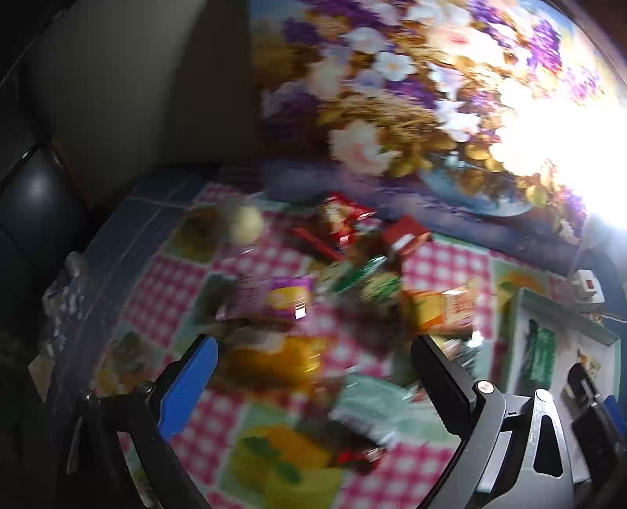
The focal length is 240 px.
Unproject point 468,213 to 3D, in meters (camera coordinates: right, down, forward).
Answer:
(0.207, -0.073, 0.266)

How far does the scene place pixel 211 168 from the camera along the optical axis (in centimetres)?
47.4

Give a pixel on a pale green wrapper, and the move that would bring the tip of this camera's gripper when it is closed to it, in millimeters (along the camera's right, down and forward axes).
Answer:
(372,407), offset (52, 86, 48)

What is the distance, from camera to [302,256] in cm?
30.9

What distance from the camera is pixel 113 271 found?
345mm

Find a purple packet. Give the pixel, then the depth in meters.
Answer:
(285, 301), 0.237 meters

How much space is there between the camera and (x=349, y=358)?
0.233m

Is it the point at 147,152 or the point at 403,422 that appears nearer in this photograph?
the point at 403,422

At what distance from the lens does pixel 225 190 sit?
41.6cm

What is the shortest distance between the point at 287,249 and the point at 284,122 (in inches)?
6.98

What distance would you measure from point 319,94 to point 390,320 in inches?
10.87

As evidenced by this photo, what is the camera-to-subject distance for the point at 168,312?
285mm

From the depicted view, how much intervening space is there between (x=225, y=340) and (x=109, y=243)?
15.98 inches

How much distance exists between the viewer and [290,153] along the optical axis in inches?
12.27

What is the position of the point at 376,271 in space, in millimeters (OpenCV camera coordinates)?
(71, 4, 262)

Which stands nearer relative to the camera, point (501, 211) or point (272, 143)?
point (501, 211)

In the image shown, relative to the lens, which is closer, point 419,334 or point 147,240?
point 419,334

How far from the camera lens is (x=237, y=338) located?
0.712ft

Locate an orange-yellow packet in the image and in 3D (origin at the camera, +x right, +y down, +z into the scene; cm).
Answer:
[274,360], at (-3.4, 8.0, 19.9)

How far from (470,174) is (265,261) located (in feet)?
0.943
